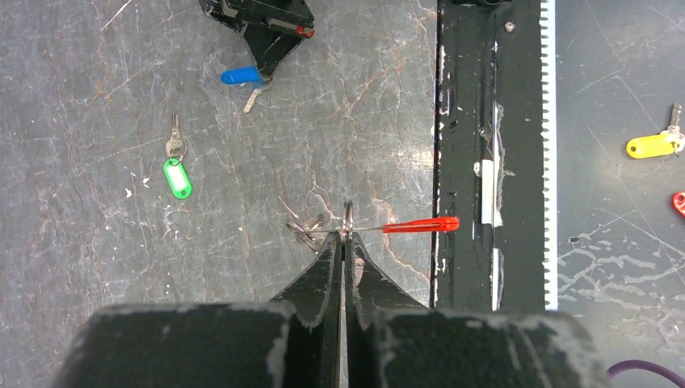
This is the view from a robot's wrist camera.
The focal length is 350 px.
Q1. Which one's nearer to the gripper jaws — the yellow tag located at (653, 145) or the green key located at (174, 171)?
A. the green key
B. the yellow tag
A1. A.

